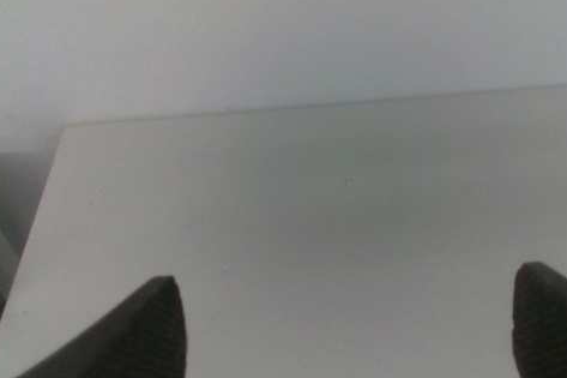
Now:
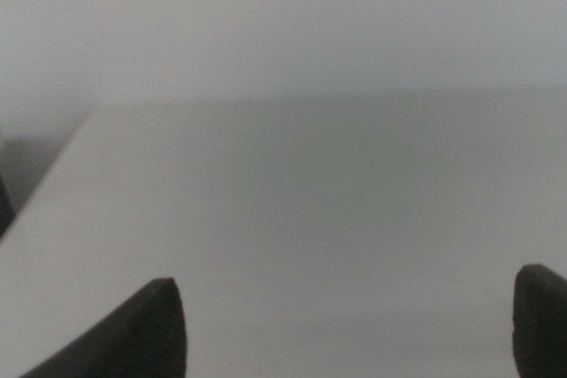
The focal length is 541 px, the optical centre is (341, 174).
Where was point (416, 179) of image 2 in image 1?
[403, 249]
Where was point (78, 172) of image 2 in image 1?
[63, 239]
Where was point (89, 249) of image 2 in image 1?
hidden
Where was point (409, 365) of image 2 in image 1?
out of view
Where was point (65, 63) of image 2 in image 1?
[34, 90]
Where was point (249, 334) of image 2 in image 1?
out of view
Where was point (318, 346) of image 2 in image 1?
out of view
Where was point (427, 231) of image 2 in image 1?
[412, 325]
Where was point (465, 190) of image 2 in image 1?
[451, 265]
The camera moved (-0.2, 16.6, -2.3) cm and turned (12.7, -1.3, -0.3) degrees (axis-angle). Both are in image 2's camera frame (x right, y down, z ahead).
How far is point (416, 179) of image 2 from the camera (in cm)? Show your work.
In image 1: (403, 249)
Lens distortion: small
Corrected for the turn = (403, 249) rotated by (-12.7, 1.3, 0.3) degrees = (419, 378)
Shift in y = 378 − 179 = 199 px
Pixels from centre = 378 − 174 = 204 px
Depth = (focal length × move down − pixels from centre × move ahead) ÷ shift = (541 × 16.6 − 204 × (-2.3)) ÷ 199 = (8980.6 − (-469.2)) ÷ 199 = 9449.8 ÷ 199 = 47.5 cm
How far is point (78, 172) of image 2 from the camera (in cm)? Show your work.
In image 1: (63, 239)
Lens distortion: small
Corrected for the turn = (63, 239) rotated by (-12.7, 1.3, 0.3) degrees = (64, 363)
Shift in y = 363 − 172 = 191 px
Pixels from centre = 363 − 174 = 189 px
Depth = (focal length × move down − pixels from centre × move ahead) ÷ shift = (541 × 16.6 − 189 × (-2.3)) ÷ 191 = (8980.6 − (-434.7)) ÷ 191 = 9415.3 ÷ 191 = 49.3 cm
